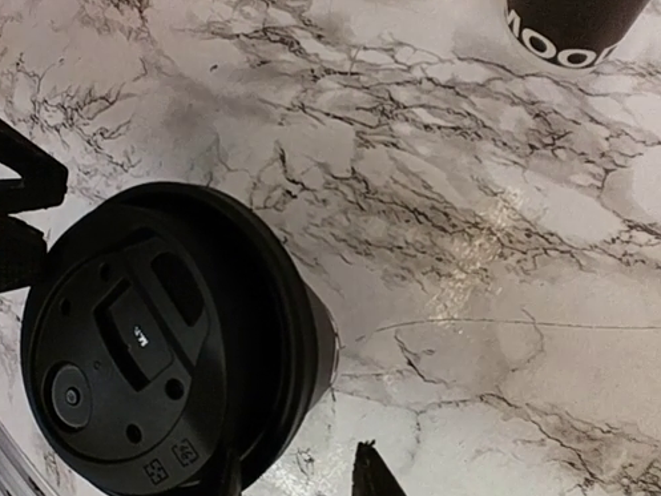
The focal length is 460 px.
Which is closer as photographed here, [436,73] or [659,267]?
[659,267]

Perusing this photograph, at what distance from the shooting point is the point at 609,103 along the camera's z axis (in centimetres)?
20.7

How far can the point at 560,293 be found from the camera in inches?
7.70

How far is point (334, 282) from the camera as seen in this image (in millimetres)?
217

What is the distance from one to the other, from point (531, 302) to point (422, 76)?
0.418 ft

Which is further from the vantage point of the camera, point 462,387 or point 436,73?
point 436,73

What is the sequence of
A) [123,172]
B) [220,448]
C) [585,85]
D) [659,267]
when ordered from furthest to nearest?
1. [123,172]
2. [585,85]
3. [659,267]
4. [220,448]

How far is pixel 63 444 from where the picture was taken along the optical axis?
0.10 m

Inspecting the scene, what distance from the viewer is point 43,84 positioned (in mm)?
290

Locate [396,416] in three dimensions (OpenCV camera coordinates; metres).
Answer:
(0.031, 0.077, 0.199)

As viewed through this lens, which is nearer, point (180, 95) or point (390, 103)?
point (390, 103)

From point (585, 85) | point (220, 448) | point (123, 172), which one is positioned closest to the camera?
point (220, 448)

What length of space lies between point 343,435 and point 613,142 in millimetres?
197

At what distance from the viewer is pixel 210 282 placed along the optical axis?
9.3 cm

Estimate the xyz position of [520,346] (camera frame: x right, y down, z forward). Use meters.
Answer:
(0.087, 0.045, 0.195)

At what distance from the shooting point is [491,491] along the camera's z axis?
0.601 ft

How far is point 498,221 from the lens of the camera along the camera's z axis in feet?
0.68

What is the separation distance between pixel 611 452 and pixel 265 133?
0.786ft

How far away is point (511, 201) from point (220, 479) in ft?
0.59

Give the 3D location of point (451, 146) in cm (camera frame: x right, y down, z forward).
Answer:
(6.0, -5.0, 21.9)

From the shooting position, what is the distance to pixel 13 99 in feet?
0.97

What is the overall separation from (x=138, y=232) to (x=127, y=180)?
17.6cm

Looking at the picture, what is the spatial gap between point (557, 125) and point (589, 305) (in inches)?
3.55
